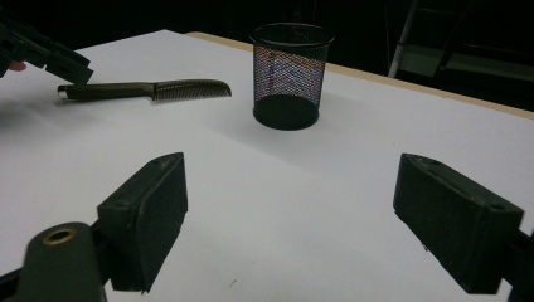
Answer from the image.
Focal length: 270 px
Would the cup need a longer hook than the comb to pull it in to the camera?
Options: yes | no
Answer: no
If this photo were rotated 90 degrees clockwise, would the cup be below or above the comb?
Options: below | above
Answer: below
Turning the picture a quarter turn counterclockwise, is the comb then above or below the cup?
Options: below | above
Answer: below
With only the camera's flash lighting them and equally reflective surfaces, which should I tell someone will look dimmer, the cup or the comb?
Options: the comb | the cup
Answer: the comb
